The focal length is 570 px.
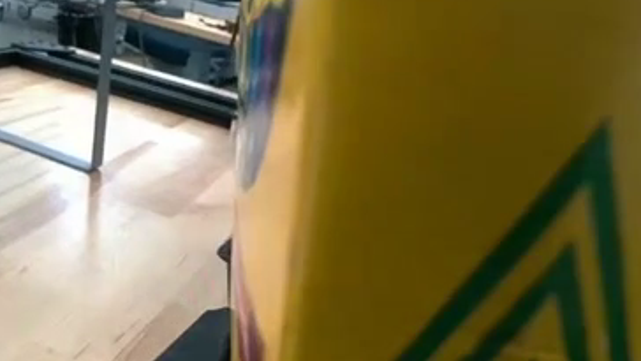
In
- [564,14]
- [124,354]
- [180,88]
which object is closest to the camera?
[564,14]

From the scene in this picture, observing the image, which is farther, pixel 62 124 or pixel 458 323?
pixel 62 124

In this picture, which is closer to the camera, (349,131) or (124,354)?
(349,131)

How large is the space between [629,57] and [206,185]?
1.600 feet

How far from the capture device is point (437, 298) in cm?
5.1

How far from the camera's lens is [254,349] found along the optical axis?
6.2cm

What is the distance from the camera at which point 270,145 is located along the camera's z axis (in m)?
0.063

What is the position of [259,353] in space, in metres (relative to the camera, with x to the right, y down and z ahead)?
(-0.007, 0.019, 0.060)

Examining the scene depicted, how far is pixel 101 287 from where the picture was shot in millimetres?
326

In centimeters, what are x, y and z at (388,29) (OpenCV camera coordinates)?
(0.5, -1.2, 4.8)

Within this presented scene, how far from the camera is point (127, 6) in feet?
6.407

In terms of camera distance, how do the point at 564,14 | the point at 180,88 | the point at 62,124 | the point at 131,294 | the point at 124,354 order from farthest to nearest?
the point at 180,88
the point at 62,124
the point at 131,294
the point at 124,354
the point at 564,14

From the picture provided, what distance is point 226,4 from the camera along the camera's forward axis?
7.933ft

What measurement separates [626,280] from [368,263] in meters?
0.022

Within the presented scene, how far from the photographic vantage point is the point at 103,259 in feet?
1.169

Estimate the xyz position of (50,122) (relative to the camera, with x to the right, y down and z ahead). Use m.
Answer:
(-0.278, -0.061, 0.565)

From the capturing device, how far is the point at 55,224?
38.1 centimetres

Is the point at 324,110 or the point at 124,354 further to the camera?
the point at 124,354

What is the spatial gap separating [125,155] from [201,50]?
5.317ft

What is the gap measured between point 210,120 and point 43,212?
0.330 metres

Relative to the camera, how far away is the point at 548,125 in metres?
0.048
